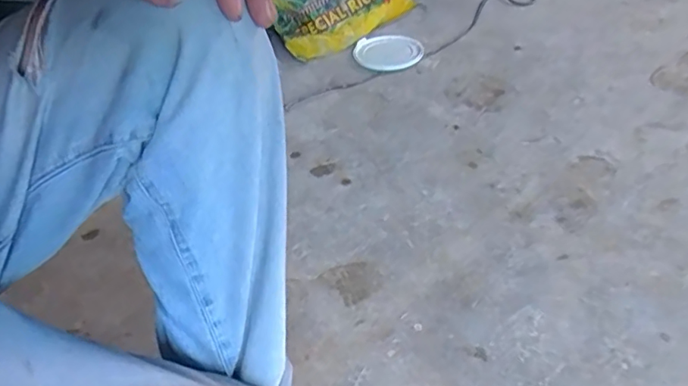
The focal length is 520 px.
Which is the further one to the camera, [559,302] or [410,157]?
[410,157]

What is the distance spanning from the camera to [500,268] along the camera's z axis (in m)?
0.81

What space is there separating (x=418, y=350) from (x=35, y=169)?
511 mm

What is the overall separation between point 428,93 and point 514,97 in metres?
0.18

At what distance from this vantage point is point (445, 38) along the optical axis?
137.5 cm

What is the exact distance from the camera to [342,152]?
1.03 metres

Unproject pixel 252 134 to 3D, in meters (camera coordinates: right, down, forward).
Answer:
(-0.071, -0.045, 0.405)

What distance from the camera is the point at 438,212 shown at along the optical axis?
2.982 feet

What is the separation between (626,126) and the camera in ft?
3.58

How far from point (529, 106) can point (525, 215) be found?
0.28 metres

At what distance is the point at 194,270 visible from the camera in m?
0.44

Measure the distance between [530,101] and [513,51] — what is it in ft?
0.86

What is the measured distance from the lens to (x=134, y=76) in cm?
34.5

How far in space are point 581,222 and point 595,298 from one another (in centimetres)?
16.4

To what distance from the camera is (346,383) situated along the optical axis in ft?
2.23

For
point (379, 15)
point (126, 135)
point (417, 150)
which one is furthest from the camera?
point (379, 15)

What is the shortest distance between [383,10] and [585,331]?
3.100ft

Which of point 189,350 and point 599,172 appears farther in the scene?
point 599,172

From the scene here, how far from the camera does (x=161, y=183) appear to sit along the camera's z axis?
386mm

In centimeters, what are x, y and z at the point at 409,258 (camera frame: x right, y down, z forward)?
(10.4, 10.4, 83.2)

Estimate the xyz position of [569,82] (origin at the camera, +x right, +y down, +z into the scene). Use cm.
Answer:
(48.7, -24.0, 113.1)

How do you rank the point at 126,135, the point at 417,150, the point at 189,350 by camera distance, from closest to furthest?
1. the point at 126,135
2. the point at 189,350
3. the point at 417,150
